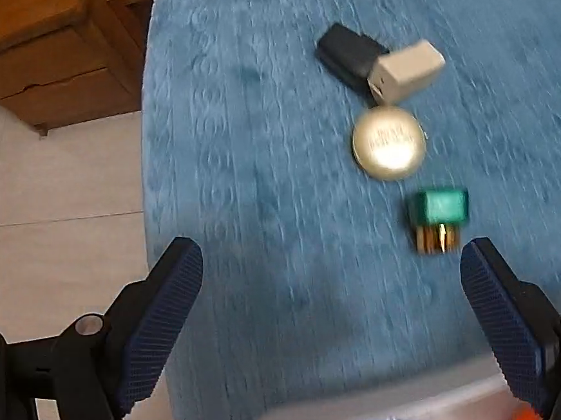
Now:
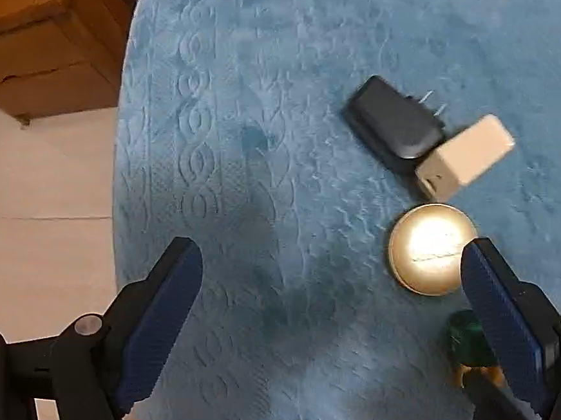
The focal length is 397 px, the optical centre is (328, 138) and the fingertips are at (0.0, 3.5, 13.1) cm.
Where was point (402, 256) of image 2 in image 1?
[362, 145]
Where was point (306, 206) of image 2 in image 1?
[290, 119]
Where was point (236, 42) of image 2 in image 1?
[234, 12]
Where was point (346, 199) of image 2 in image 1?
[320, 111]
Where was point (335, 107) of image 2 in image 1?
[309, 49]
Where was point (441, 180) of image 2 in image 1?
[384, 83]
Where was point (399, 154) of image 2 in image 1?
[355, 73]
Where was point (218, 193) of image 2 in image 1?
[224, 115]
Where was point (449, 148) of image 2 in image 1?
[389, 60]
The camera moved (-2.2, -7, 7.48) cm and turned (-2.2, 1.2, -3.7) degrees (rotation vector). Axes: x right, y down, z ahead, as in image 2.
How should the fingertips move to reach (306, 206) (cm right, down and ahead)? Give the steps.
In image 1: (290, 119)
Lens distortion: small
With the camera's turn undone = (290, 119) rotated by (2.2, -1.2, 3.7) degrees = (283, 101)
Shift in y = 101 - 206 = -105 px
Pixels from centre = 101 - 138 = -37 px
Depth = (focal length × move down - pixels from centre × move ahead) / shift = (397 × (-7) - (-37) × 7.48) / (-105) = (-2779 - (-276.76)) / (-105) = -2502.24 / (-105) = 23.8 cm
Right of the camera = (x - centre x) × depth / focal length = (306 - 328) × 23.8 / 397 = -1.3 cm
Down from the camera = (y - centre y) × depth / focal length = (206 - 138) × 23.8 / 397 = 4.1 cm
Offset = (right, down, depth) - fingertips = (-1.3, 4.1, 23.8) - (0.0, 3.5, 13.1) = (-1.3, 0.6, 10.7) cm
Between the fingers? no
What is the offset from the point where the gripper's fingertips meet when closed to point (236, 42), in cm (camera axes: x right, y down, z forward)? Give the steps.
In image 1: (234, 12)
Lens distortion: too large to triangulate
Estimated depth ≈ 26.9 cm
Right of the camera ≈ -6.5 cm
Down from the camera ≈ -6.8 cm
Offset = (right, down, depth) - fingertips = (-6.5, -6.8, 26.9) - (0.0, 3.5, 13.1) = (-6.5, -10.3, 13.8) cm
Between the fingers? no
